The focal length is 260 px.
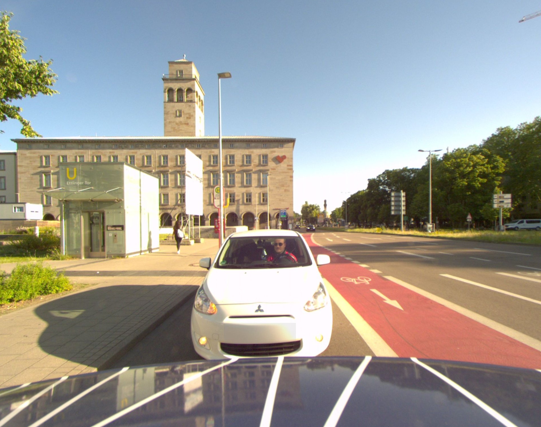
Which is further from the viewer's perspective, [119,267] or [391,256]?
[391,256]

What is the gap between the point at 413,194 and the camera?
7003 centimetres

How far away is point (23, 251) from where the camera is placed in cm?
1373

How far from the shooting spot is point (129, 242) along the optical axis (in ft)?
39.3

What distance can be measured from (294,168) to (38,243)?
47121 mm

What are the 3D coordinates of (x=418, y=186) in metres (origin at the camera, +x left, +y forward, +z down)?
(-36.44, 62.10, -6.44)

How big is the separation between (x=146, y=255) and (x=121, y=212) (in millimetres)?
2785

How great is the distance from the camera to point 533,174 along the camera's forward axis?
166ft

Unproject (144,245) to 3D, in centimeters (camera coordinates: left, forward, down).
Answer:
(629, 1321, 164)

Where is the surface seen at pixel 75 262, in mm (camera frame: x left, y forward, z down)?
(8442, 11553, 2137)

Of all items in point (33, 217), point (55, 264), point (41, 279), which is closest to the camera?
point (41, 279)

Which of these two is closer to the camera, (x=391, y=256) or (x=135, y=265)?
(x=135, y=265)

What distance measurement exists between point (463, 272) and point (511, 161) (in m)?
71.2

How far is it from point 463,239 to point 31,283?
2242 centimetres

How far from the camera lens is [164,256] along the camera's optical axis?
43.2 feet

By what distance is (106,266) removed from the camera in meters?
10.1

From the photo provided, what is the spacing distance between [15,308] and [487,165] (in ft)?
219

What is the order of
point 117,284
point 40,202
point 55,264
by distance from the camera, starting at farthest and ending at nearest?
point 40,202 > point 55,264 > point 117,284

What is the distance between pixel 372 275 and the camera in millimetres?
7934

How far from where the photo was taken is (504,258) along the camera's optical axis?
9959 millimetres

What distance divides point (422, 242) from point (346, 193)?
3854cm

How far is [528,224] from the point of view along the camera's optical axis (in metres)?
42.2

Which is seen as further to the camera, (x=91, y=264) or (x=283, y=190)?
(x=283, y=190)
